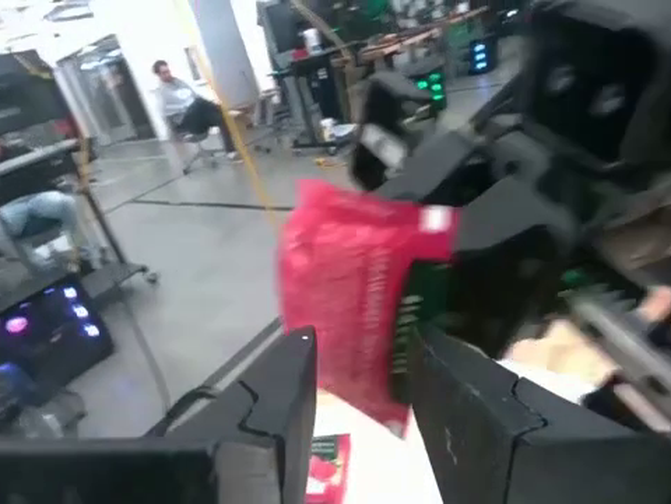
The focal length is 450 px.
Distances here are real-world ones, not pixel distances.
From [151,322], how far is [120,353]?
275 millimetres

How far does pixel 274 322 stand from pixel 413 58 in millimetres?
4181

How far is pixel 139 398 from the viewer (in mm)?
2031

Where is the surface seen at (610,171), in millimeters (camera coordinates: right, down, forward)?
(90, -26, 152)

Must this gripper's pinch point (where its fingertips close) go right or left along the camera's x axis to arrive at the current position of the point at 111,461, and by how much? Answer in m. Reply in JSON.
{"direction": "left", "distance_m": 0.023}

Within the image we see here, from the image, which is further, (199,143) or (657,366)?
(199,143)

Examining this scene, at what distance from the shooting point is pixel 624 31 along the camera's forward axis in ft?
0.432

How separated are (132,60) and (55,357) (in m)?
4.557

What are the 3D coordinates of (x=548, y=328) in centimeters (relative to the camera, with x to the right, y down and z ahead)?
(7.4, 2.7, 16.0)

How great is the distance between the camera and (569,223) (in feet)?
0.436

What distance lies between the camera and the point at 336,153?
4977 mm

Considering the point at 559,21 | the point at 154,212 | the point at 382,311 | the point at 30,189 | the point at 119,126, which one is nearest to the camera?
the point at 382,311

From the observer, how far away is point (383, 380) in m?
0.122

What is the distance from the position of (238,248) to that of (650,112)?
3.321 m

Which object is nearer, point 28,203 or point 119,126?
point 28,203

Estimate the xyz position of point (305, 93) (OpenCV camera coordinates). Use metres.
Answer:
(-0.354, -1.834, 5.239)

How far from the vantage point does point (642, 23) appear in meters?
0.129

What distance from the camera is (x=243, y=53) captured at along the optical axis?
231.88 inches

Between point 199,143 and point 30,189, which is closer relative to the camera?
point 30,189

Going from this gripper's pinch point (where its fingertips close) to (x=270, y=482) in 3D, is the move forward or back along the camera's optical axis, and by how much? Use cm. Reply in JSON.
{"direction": "back", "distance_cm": 5.3}

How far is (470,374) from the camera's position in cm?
7.7

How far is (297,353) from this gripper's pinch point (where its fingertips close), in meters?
0.027

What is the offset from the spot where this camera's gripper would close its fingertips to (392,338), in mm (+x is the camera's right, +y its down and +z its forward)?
(9, 2, 8)

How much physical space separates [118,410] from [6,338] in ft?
2.057

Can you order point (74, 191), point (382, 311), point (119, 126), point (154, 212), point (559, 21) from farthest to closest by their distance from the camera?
point (119, 126) > point (154, 212) > point (74, 191) > point (559, 21) > point (382, 311)

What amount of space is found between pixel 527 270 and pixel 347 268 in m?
0.060

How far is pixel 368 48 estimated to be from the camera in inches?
199.25
